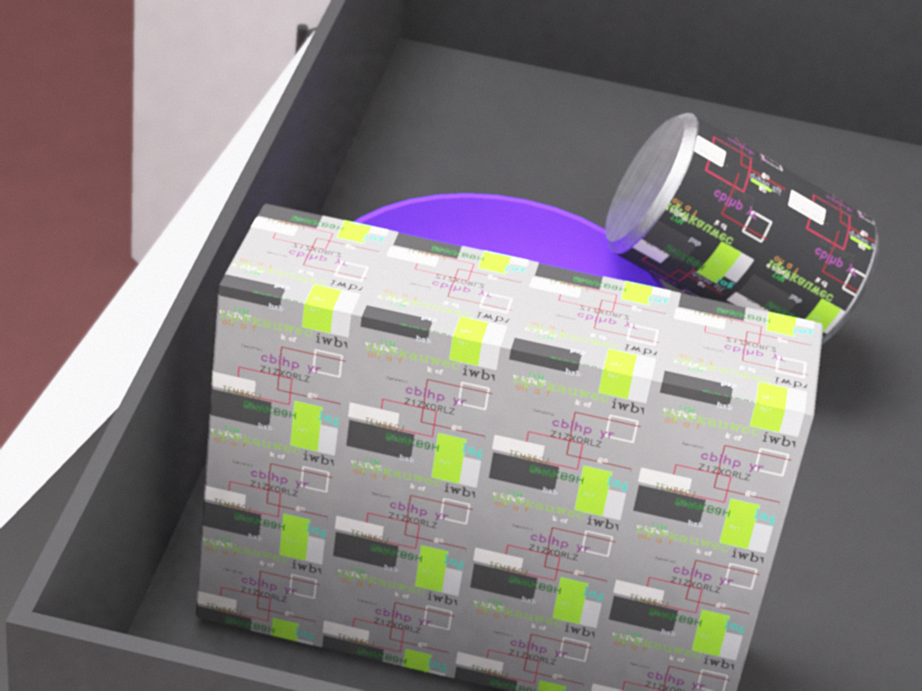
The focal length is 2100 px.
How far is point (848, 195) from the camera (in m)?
1.152
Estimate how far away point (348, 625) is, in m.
0.844
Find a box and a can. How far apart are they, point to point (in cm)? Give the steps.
Box: pixel (494, 462), depth ≈ 78.4 cm
Can: pixel (740, 228), depth ≈ 95.2 cm
Offset across the image ≈ 15.0 cm
Depth offset = 95.2 − 78.4 = 16.8 cm
Straight-line distance = √(offset across the image² + depth offset²) = √(15.0² + 16.8²) = 22.5 cm
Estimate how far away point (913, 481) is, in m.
0.977
